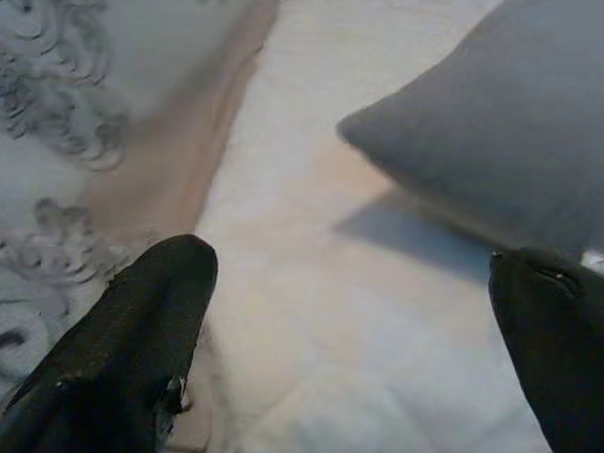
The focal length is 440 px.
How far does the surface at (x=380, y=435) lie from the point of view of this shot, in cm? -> Its depth is about 27.1 centimeters.
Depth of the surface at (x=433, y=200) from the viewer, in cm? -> About 30.0 centimeters.
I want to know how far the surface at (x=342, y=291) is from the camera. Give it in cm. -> Somewhere near 32.3 centimeters.
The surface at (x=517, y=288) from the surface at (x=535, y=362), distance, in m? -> approx 0.015 meters
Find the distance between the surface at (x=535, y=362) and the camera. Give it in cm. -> Roughly 8.1 centimeters.
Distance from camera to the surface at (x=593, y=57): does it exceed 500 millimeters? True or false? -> False
